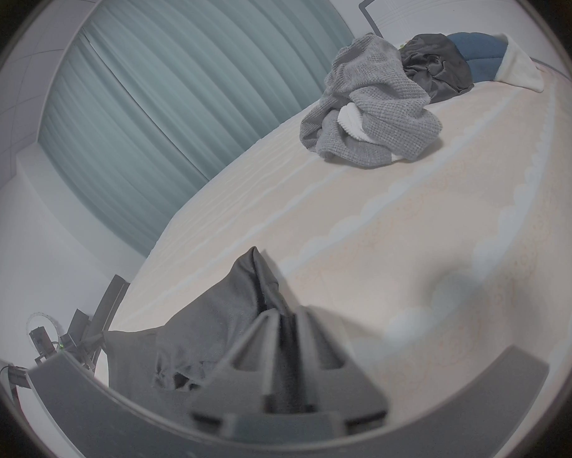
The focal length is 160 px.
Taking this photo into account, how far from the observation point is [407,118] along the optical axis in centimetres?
9.4

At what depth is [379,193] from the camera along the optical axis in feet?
0.379

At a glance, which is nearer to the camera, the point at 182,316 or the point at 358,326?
the point at 358,326

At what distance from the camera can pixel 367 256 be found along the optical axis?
3.62 inches

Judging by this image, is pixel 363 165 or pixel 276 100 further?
pixel 276 100

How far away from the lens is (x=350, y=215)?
0.394ft

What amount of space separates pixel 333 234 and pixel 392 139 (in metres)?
0.097

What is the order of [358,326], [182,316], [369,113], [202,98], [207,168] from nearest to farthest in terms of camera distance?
[358,326], [369,113], [182,316], [202,98], [207,168]

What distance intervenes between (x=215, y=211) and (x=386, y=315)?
0.382 metres

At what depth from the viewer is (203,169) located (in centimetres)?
127.2

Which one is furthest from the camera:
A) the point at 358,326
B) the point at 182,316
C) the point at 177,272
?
the point at 177,272

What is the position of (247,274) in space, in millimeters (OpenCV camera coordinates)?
(-31, 36, 124)

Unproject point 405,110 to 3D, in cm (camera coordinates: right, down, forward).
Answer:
(9.9, -9.6, 9.5)

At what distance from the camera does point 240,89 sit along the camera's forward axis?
923mm

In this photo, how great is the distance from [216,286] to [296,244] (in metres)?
0.087

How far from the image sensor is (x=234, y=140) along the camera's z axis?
115.6 centimetres

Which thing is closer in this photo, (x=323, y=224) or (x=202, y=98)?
(x=323, y=224)

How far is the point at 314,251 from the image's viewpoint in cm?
11.9

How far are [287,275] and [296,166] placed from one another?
186mm

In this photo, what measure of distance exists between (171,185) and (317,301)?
1.705 metres

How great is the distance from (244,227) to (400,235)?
17.5 cm

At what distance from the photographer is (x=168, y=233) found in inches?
27.45

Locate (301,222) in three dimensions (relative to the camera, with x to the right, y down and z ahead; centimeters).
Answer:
(1.4, -0.6, 14.9)
